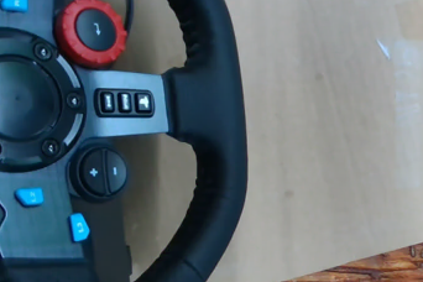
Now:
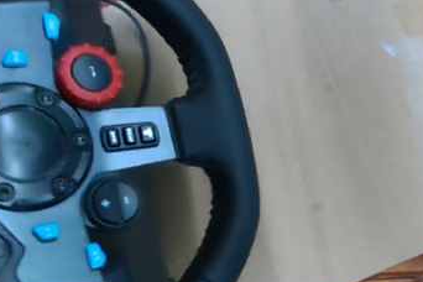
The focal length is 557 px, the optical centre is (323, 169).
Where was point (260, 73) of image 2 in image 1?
[250, 47]
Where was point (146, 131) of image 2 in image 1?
[142, 100]
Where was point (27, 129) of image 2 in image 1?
[20, 82]
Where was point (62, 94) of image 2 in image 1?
[60, 48]
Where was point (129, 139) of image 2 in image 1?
[124, 105]
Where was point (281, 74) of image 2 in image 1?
[272, 53]
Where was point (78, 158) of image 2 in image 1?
[71, 121]
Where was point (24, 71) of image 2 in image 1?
[22, 17]
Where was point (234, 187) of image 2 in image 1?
[223, 170]
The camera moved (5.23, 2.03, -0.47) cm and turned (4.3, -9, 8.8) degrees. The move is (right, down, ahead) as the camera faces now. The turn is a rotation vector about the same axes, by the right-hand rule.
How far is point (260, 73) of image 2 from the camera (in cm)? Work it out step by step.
Same point in image 1: (250, 47)
Lens distortion: small
With the camera's turn undone = (250, 47) rotated by (-4.3, 9, -8.8) degrees = (324, 97)
Shift in x = 324 - 260 = 64 px
Pixels from centre = 324 - 323 = 1 px
Depth = (focal length * move right - pixels from centre * move ahead) / shift = (557 * 5.23 - 1 * (-0.47)) / 64 = (2913.11 - (-0.47)) / 64 = 2913.58 / 64 = 45.5 cm
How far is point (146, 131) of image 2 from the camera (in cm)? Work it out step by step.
Same point in image 1: (142, 100)
Lens distortion: small
With the camera's turn undone = (142, 100) rotated by (-4.3, 9, -8.8) degrees = (230, 165)
Shift in x = 230 - 146 = 84 px
Pixels from centre = 230 - 323 = -93 px
Depth = (focal length * move right - pixels from centre * move ahead) / shift = (557 * 5.23 - (-93) * (-0.47)) / 84 = (2913.11 - 43.71) / 84 = 2869.4 / 84 = 34.2 cm
